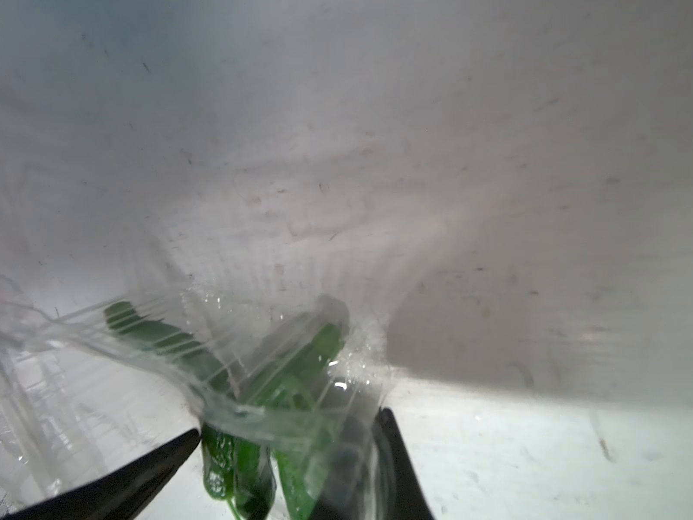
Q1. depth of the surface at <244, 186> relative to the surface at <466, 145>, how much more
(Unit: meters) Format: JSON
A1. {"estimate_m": 0.03}

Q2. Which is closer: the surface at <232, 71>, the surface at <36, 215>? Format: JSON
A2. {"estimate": "surface at <232, 71>"}

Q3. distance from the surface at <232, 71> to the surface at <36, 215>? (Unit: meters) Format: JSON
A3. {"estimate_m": 0.15}

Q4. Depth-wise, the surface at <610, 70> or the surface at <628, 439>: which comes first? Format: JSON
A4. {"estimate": "surface at <610, 70>"}

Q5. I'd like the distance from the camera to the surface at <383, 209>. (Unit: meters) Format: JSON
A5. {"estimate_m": 0.09}

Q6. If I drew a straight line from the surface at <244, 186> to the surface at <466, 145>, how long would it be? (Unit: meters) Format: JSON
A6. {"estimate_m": 0.08}

